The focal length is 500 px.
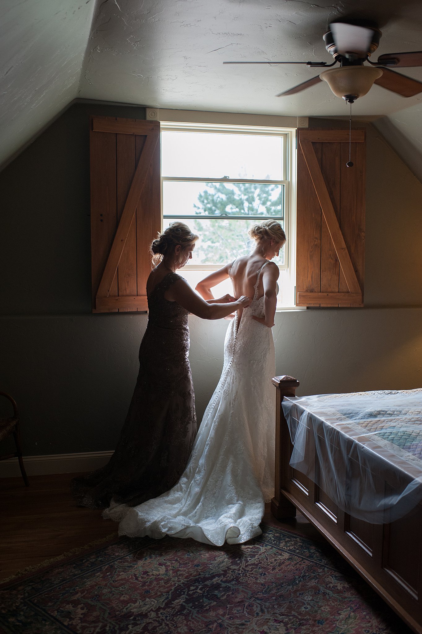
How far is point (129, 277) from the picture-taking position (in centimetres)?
380

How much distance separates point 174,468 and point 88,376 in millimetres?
1067

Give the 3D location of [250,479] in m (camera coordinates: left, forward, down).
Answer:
(-0.25, 3.09, 1.01)

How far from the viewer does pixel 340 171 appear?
4133mm

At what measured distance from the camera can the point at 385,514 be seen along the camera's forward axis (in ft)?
6.32

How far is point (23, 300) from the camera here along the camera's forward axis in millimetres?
3736

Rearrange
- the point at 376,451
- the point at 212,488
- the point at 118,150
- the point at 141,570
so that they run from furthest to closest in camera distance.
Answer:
the point at 118,150
the point at 212,488
the point at 141,570
the point at 376,451

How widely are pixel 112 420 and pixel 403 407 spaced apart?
224 cm

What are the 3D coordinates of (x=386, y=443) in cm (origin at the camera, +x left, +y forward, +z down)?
(-73, 208, 53)

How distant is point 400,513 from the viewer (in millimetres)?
1834

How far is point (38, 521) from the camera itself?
3045mm

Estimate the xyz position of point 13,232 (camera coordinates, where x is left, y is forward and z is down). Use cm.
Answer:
(146, 368, -63)

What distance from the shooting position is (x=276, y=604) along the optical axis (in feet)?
7.31

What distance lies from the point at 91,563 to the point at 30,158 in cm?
275

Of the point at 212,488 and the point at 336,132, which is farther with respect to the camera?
the point at 336,132

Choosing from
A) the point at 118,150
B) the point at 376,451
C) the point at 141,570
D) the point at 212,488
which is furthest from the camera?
the point at 118,150

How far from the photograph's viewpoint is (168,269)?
334cm

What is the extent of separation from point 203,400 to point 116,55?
100 inches

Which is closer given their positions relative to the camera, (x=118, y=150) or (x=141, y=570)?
(x=141, y=570)

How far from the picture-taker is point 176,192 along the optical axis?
4.07m

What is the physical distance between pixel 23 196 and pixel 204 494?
8.09 ft

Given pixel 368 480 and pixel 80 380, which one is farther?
pixel 80 380

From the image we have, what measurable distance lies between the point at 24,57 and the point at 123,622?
245 centimetres
